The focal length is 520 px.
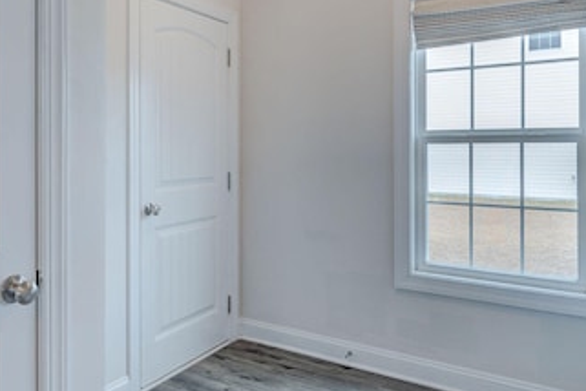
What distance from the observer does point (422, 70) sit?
9.21 feet

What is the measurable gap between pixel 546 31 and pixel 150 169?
196 cm

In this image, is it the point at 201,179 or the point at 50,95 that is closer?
the point at 50,95

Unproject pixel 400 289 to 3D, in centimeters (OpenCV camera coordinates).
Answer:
(53, 48, 289)

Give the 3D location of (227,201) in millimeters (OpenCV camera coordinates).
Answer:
(-418, 33, 3181)

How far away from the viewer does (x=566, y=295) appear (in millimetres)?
2576

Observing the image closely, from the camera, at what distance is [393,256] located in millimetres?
2887

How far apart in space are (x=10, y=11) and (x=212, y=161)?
197 cm

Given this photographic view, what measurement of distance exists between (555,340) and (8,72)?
8.31 ft

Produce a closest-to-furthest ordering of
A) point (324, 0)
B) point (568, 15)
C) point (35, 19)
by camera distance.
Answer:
point (35, 19)
point (568, 15)
point (324, 0)

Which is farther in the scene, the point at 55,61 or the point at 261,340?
the point at 261,340

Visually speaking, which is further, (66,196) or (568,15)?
(568,15)

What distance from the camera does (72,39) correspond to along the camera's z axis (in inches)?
47.8

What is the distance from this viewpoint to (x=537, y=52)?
102 inches

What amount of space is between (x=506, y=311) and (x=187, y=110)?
1863 mm

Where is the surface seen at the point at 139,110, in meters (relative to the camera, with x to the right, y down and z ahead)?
(-0.76, -0.42, 2.48)

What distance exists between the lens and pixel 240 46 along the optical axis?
3.17 metres

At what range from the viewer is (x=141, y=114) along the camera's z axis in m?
2.49

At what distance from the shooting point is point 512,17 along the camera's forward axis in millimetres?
2553

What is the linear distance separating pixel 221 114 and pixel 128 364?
1.46 m

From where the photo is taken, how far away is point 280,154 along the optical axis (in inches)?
123

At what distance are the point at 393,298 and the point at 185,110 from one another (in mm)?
1491

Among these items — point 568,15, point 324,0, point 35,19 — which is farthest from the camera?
point 324,0
